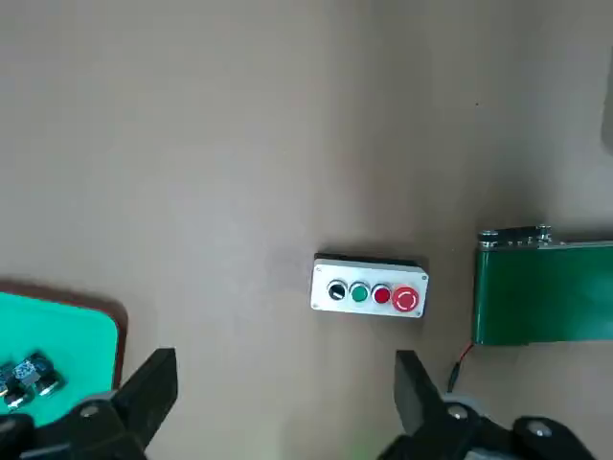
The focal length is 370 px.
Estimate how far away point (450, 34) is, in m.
0.545
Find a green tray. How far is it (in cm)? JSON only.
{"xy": [78, 337], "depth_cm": 61.9}
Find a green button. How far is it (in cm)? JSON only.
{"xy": [358, 292], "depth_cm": 54.3}
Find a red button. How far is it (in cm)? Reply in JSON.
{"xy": [405, 299], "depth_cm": 53.6}
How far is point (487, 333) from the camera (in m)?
0.571
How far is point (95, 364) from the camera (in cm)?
62.8
